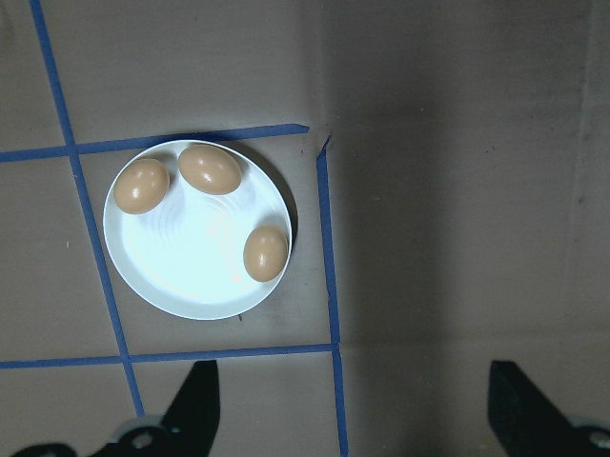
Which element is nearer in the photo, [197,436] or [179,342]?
[197,436]

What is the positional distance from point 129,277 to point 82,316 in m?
0.088

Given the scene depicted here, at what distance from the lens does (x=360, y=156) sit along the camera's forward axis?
410 mm

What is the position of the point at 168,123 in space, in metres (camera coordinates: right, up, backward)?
(-0.131, 0.098, -0.409)

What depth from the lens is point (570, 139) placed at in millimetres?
395

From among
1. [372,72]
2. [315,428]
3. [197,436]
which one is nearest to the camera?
[197,436]

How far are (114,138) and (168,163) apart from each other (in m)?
0.056

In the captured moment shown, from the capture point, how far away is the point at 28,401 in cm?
52.3

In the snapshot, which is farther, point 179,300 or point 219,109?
point 179,300

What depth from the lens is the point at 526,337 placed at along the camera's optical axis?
0.462 metres

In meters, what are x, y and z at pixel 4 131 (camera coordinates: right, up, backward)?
(-0.290, 0.093, -0.419)

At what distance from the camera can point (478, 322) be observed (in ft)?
1.506

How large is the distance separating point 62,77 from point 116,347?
28.6cm

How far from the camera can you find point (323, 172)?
0.417 meters

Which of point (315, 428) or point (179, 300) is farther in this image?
point (315, 428)

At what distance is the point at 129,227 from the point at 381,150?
257 mm

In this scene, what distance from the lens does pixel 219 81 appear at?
0.395m

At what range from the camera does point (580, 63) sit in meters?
0.375

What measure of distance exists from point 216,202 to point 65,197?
15.3cm

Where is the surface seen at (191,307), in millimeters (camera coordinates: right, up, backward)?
(-123, -82, -459)

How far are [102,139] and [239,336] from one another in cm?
24.3

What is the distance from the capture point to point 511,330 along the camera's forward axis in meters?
0.460

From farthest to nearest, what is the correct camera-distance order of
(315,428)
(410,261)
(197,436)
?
(315,428), (410,261), (197,436)
